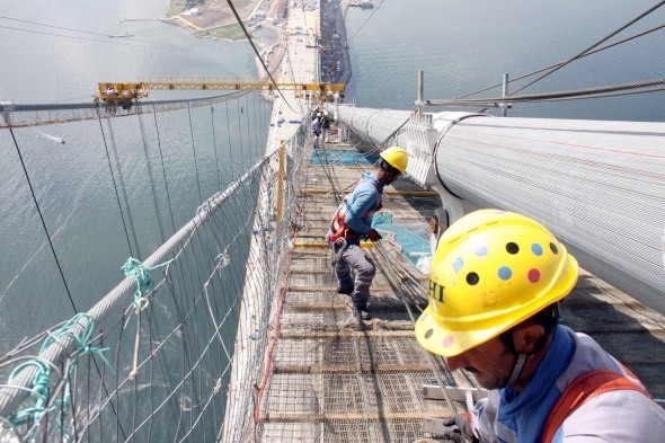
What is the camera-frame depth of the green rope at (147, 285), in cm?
166.4
